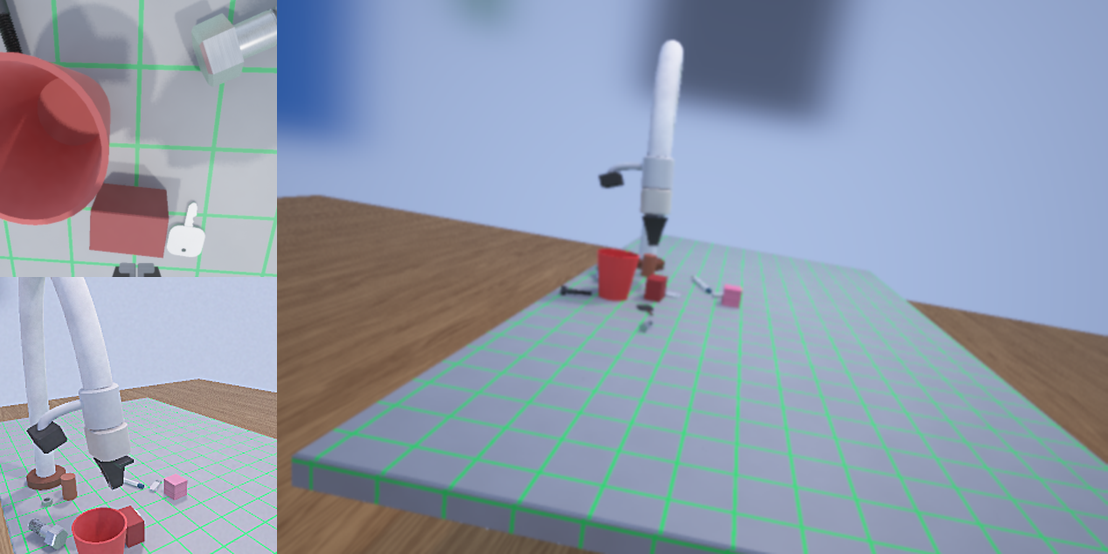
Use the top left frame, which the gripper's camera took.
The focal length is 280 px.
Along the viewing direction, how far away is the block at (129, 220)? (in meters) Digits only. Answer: 0.173
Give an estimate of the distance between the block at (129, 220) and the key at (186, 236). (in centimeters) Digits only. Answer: 6.7
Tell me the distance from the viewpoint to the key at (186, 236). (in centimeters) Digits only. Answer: 21.8
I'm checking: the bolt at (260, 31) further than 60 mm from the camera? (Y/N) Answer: Y
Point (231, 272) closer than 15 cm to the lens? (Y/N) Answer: N
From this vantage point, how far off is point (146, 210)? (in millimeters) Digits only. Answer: 179
